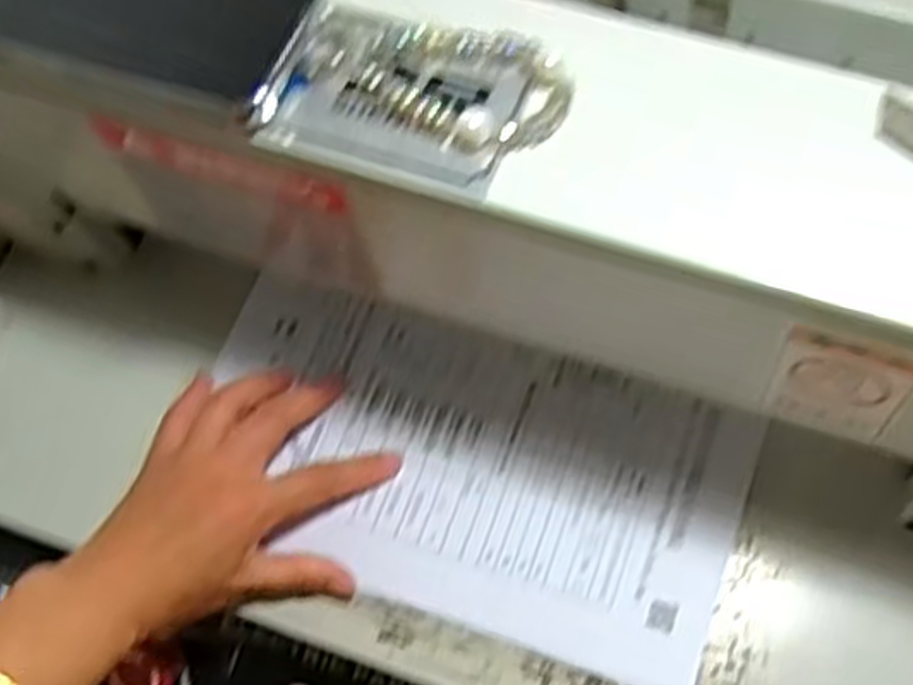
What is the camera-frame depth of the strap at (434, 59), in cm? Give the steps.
Opposite edges: (302, 67), (568, 105)
Physical size across the view: about 10.6 cm
Size in the image = sqrt((568 - 302)^2 + (105 - 67)^2) = 269 px
Focal length: about 1060 px
Distance from the camera = focal length * physical size / size in the image = 1060 * 10.6 / 269 = 41.8 cm
